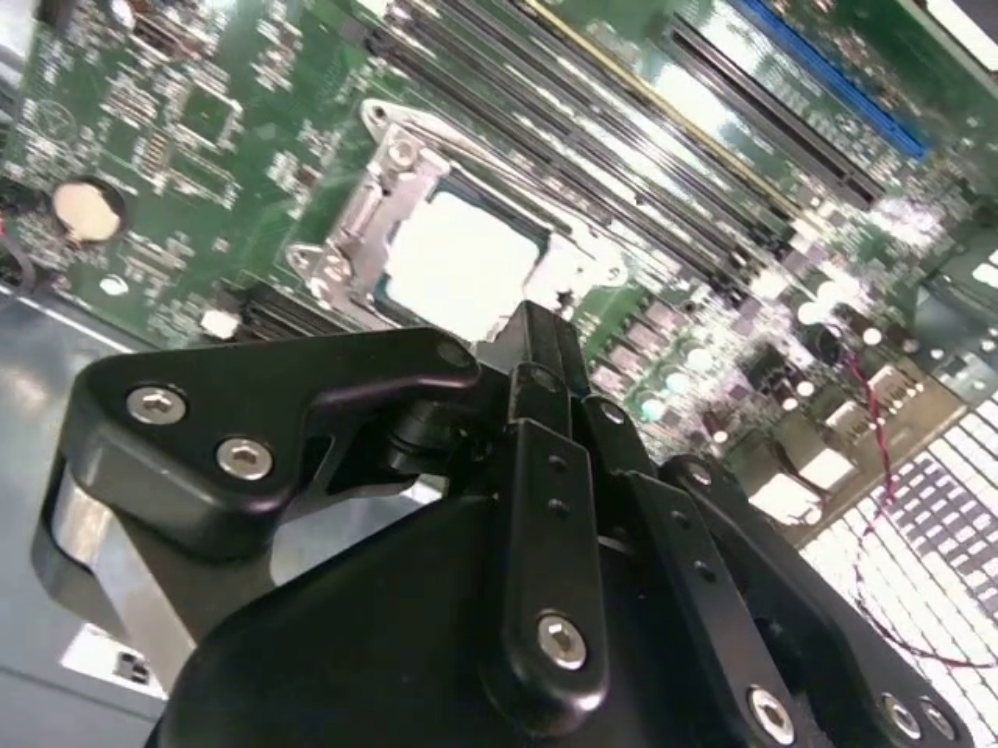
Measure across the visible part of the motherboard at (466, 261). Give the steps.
Actual span ≈ 32.7 cm
Endpoints: (35, 261), (950, 261)
Span in the image = 950 - 35 = 915 px
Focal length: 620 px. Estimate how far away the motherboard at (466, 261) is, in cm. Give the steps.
Depth = focal length × actual span / span in the image = 620 × 32.7 / 915 = 22.2 cm
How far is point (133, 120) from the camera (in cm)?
19.5
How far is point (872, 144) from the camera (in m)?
0.200
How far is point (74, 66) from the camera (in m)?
0.188
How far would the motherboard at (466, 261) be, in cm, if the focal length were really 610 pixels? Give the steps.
Depth = focal length × actual span / span in the image = 610 × 32.7 / 915 = 21.8 cm
